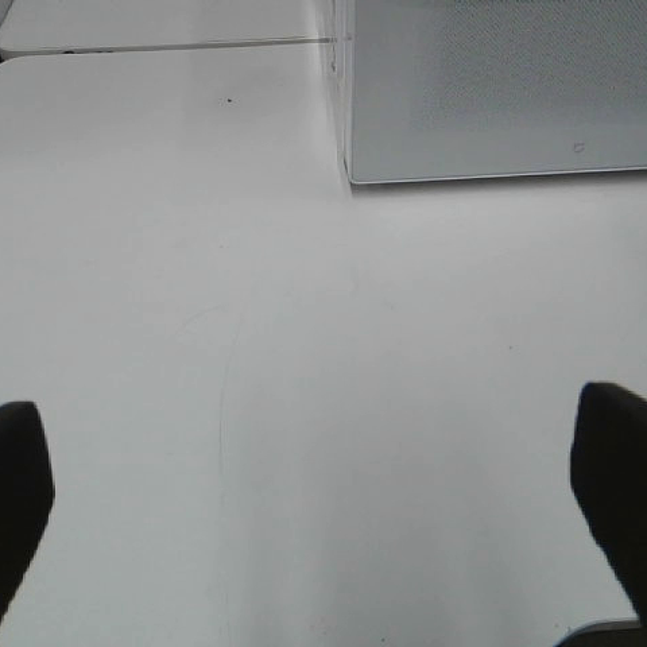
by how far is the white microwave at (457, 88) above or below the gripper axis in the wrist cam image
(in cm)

up by 4.1

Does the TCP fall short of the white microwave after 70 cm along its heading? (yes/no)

No.

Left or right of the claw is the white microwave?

right

